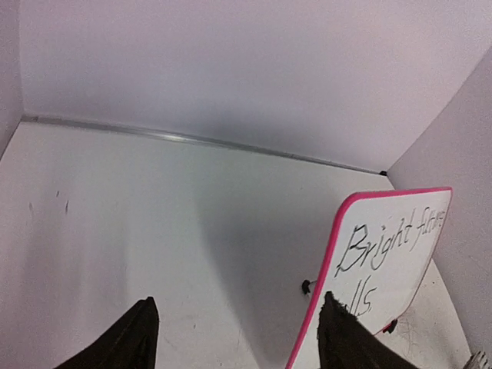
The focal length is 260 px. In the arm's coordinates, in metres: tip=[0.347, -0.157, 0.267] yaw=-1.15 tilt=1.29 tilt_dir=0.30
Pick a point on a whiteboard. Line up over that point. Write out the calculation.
Whiteboard: pixel (385, 231)
Spot straight below the gripper: (160, 365)
Offset right in the picture ≈ 0.195 m
Offset up in the picture ≈ 0.117 m
Picture right, in the arm's axes = (cos(yaw), sin(yaw)) = (cos(-1.15), sin(-1.15)) = (0.408, -0.913)
Picture up, in the arm's axes = (-sin(yaw), cos(yaw)) = (0.913, 0.408)
Move = offset right * picture right + offset up * picture up = 0.195 * (0.408, -0.913) + 0.117 * (0.913, 0.408) = (0.186, -0.130) m
Goal = tip + move = (0.347, -0.157) + (0.186, -0.130) = (0.533, -0.287) m
Length of the move = sqrt(0.186^2 + (-0.130)^2) = 0.227 m
Lined up already (within 0.02 m)? 0.227 >= 0.02, so no
